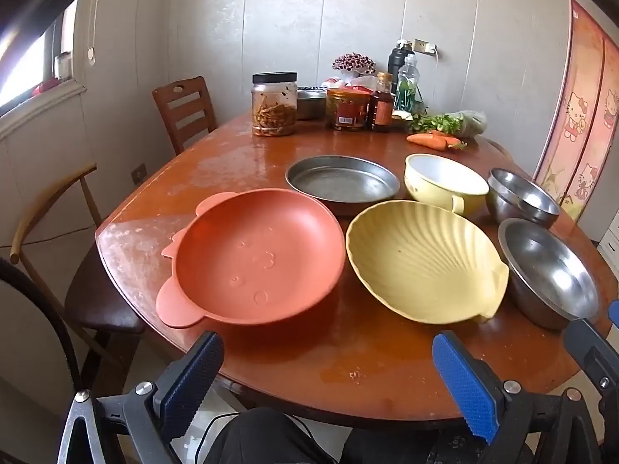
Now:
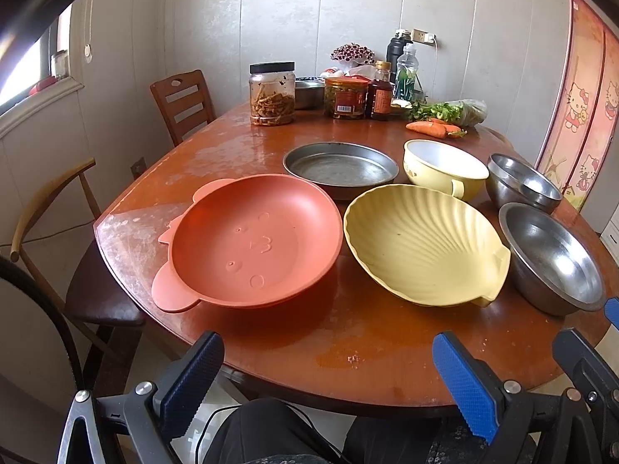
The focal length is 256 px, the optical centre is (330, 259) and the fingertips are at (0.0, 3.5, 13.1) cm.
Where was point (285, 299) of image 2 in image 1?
[289, 317]
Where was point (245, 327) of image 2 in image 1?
[248, 343]
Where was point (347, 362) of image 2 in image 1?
[348, 378]
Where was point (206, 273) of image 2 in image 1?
[210, 288]
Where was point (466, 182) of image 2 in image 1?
[466, 198]
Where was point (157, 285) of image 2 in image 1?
[161, 299]
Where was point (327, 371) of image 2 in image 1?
[329, 385]
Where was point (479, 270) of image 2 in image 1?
[478, 286]
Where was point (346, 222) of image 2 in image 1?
[348, 239]
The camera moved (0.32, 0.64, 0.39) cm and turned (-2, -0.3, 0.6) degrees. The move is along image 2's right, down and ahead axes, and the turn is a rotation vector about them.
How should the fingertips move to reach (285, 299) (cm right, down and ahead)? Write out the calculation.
Same point in image 1: (289, 317)
Lens distortion: small
Without the rotation = (289, 317) rotated by (2, 0.3, -0.6) degrees = (291, 308)
Parallax in y = 308 - 299 = 9 px, too small to triangulate
Depth ≈ 14.2 cm
Right of the camera = (x - centre x) * depth / focal length = (285 - 330) * 14.2 / 256 = -2.5 cm
Down from the camera = (y - centre y) * depth / focal length = (299 - 259) * 14.2 / 256 = 2.2 cm
Offset = (right, down, depth) - fingertips = (-2.5, 2.2, 14.2) - (0.0, 3.5, 13.1) = (-2.5, -1.3, 1.1) cm
Would closing now pinch that exact spot? maybe
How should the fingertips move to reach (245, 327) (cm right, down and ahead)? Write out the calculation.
Same point in image 1: (248, 343)
Lens distortion: small
Without the rotation = (248, 343) rotated by (2, 0.3, -0.6) degrees = (251, 334)
Parallax in y = 334 - 327 = 7 px, too small to triangulate
Depth ≈ 15.6 cm
Right of the camera ≈ -5.5 cm
Down from the camera ≈ 4.5 cm
Offset = (right, down, depth) - fingertips = (-5.5, 4.5, 15.6) - (0.0, 3.5, 13.1) = (-5.5, 1.0, 2.5) cm
Would closing now pinch that exact spot? no
